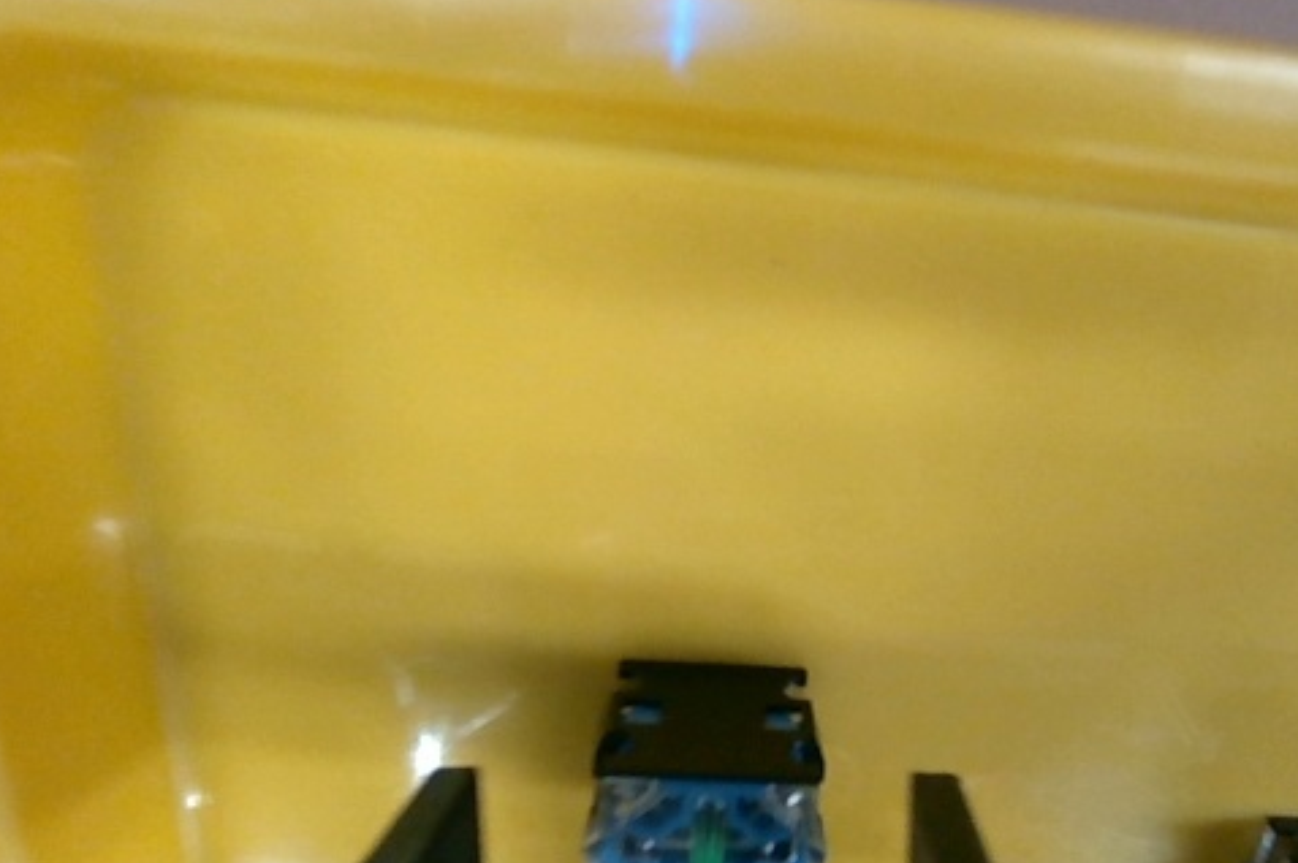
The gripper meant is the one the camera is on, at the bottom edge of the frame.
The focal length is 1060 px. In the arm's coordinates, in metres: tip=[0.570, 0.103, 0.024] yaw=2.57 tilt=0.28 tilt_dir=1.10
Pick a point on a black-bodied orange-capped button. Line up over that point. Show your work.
Black-bodied orange-capped button: pixel (707, 831)
Spot straight below the gripper: (703, 823)
Offset right in the image ≈ 0.001 m
Offset up in the image ≈ 0.003 m
Image right, in the arm's axes = (cos(yaw), sin(yaw)) = (cos(2.57), sin(2.57)) = (-0.841, 0.541)
Image up, in the arm's axes = (-sin(yaw), cos(yaw)) = (-0.541, -0.841)
Move = offset right * image right + offset up * image up = 0.001 * (-0.841, 0.541) + 0.003 * (-0.541, -0.841) = (-0.002, -0.002) m
New position = tip + move = (0.570, 0.103) + (-0.002, -0.002) = (0.568, 0.101) m
Length of the move = sqrt((-0.002)^2 + (-0.002)^2) = 0.003 m
Lined up before the move (within 0.02 m)? 0.003 < 0.02, so yes
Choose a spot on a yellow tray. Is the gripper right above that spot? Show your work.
Yellow tray: pixel (712, 329)
Spot straight below the gripper: (703, 823)
Offset right in the image ≈ 0.004 m
Offset up in the image ≈ 0.074 m
Image right, in the arm's axes = (cos(yaw), sin(yaw)) = (cos(2.57), sin(2.57)) = (-0.841, 0.541)
Image up, in the arm's axes = (-sin(yaw), cos(yaw)) = (-0.541, -0.841)
Move = offset right * image right + offset up * image up = 0.004 * (-0.841, 0.541) + 0.074 * (-0.541, -0.841) = (-0.043, -0.060) m
New position = tip + move = (0.570, 0.103) + (-0.043, -0.060) = (0.527, 0.043) m
Length of the move = sqrt((-0.043)^2 + (-0.060)^2) = 0.074 m
Lined up (within 0.02 m)? 0.074 >= 0.02, so no
